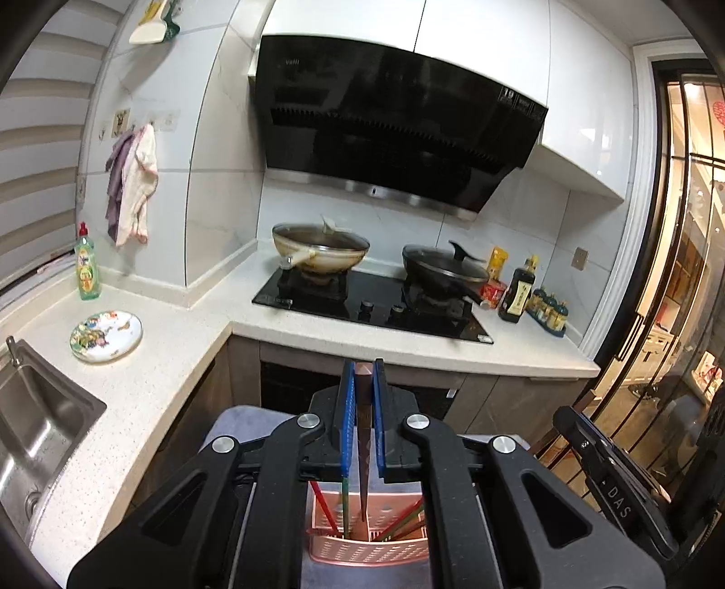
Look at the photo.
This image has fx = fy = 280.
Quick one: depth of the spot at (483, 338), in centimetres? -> Approx. 83.2 cm
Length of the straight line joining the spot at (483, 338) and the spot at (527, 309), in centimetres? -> Approx. 55.8 cm
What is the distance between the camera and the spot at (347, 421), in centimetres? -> Approx. 8.4 cm
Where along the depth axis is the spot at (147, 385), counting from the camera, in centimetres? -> Approx. 37.7 cm
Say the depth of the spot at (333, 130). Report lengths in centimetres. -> Approx. 84.5 cm
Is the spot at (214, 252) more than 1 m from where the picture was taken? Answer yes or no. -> No
